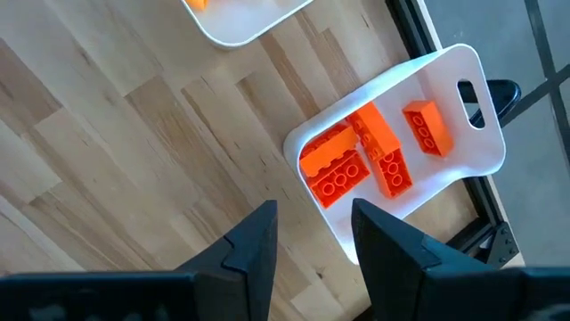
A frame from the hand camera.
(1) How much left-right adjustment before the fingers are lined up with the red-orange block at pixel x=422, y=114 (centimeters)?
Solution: Right 13 centimetres
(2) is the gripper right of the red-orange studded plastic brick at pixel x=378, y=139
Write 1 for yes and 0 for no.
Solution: 0
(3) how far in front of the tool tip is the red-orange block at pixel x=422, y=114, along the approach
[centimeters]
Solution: 21 centimetres
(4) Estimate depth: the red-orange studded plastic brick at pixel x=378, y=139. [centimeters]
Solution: 28 centimetres
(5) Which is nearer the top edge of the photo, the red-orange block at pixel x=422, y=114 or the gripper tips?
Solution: The red-orange block at pixel x=422, y=114
